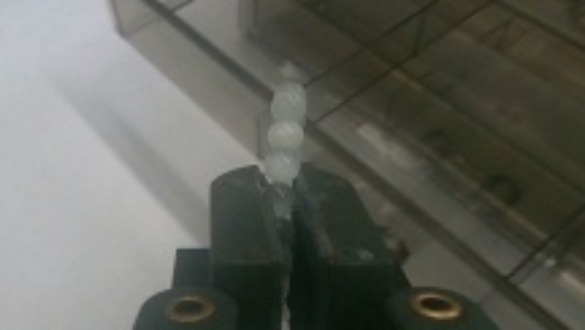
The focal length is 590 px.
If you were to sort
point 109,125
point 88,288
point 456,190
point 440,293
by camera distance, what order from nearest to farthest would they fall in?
point 440,293 < point 88,288 < point 456,190 < point 109,125

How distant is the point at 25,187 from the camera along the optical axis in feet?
0.658

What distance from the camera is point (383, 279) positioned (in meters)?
0.078

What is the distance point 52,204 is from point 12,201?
1.5 cm

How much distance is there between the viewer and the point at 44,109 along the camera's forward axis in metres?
0.226

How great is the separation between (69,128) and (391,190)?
14.6cm

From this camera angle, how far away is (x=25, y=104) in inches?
8.93

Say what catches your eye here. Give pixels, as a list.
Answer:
- bead string [285,133]
- smoky drawer box [529,101]

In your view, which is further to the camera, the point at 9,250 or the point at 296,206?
the point at 9,250

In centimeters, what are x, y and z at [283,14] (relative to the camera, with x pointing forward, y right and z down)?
(23.1, -0.4, -5.7)

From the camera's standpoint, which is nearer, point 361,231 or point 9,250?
point 361,231

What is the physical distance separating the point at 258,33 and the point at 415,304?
183mm

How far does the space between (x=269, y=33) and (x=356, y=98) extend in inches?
1.84

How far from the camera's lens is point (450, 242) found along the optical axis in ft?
0.393

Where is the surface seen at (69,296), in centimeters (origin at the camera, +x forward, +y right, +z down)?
(17.4, -6.9, 4.1)

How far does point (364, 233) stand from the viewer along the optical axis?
0.281ft

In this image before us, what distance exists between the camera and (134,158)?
0.212m

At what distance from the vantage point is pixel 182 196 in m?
0.202
